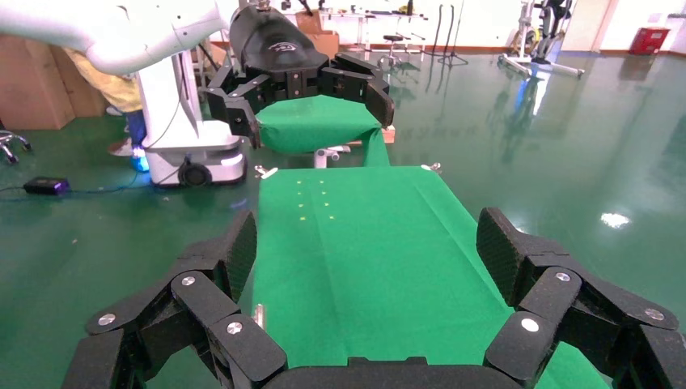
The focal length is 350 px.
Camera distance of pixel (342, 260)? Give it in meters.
Depth: 0.750 m.
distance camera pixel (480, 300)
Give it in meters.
0.662 m from the camera.
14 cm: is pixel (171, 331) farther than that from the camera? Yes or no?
No.
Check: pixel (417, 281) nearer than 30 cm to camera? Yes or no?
No.
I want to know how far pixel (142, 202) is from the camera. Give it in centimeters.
Somewhere near 173.0 cm.
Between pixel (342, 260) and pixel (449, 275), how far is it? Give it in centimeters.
Around 22.1 cm, point to point.
